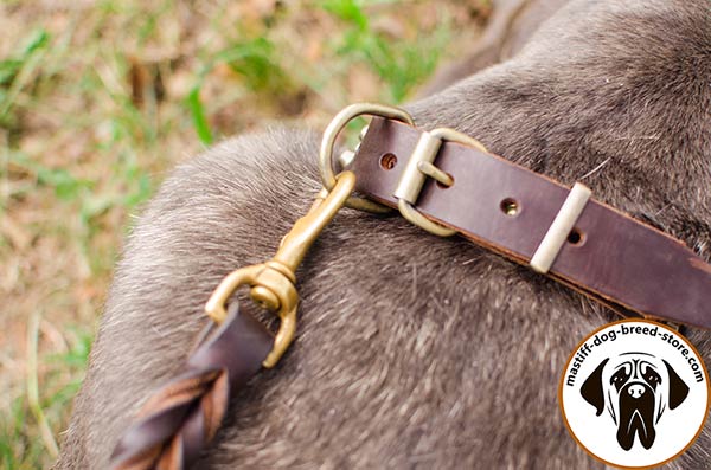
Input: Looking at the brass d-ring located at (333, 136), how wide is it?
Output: In reality, the brass d-ring located at (333, 136) is 4.2 centimetres wide.
